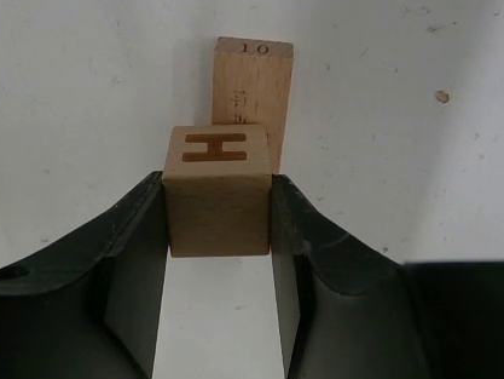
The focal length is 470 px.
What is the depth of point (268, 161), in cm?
13.6
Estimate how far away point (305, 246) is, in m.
0.087
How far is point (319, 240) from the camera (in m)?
0.090
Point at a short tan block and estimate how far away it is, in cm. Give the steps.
Position in the image: (218, 165)
Endpoints: (217, 126), (217, 256)
Span in pixels = 256 - 126 = 130 px
Physical span ≈ 4.0 cm
Depth = focal length * physical span / span in pixels = 470 * 4.0 / 130 = 14.5 cm
